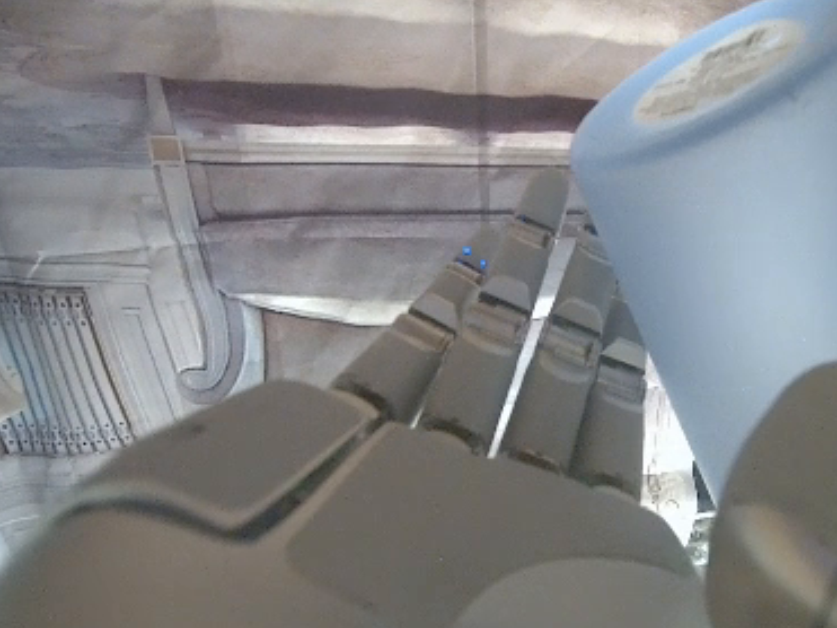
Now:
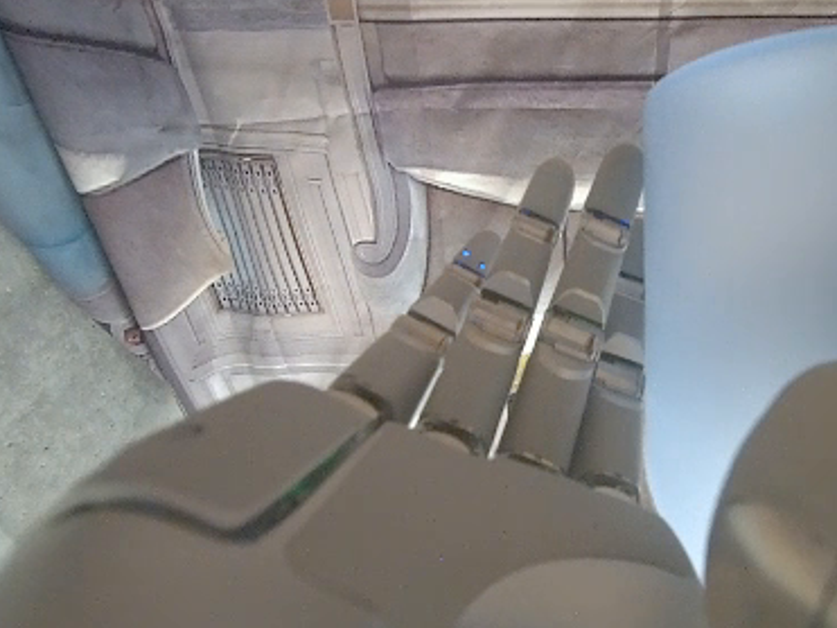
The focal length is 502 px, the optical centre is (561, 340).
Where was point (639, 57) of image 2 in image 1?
[465, 195]
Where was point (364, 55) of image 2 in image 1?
[191, 192]
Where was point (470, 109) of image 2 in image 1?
[306, 239]
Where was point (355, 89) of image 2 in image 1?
[180, 222]
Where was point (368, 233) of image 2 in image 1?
[196, 360]
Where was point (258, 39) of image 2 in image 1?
[69, 176]
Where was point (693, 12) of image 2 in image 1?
[507, 161]
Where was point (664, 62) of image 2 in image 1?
[487, 198]
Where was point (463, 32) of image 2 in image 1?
[296, 173]
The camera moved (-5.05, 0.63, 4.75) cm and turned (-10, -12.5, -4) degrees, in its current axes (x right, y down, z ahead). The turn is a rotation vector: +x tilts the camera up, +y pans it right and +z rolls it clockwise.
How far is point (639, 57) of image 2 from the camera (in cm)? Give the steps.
In image 1: (465, 195)
Lens distortion: small, but non-square pixels can throw off triangulation
Depth ≈ 49.6 cm
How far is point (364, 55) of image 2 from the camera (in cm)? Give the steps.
In image 1: (191, 192)
Lens distortion: small, but non-square pixels can throw off triangulation
Depth ≈ 48.4 cm
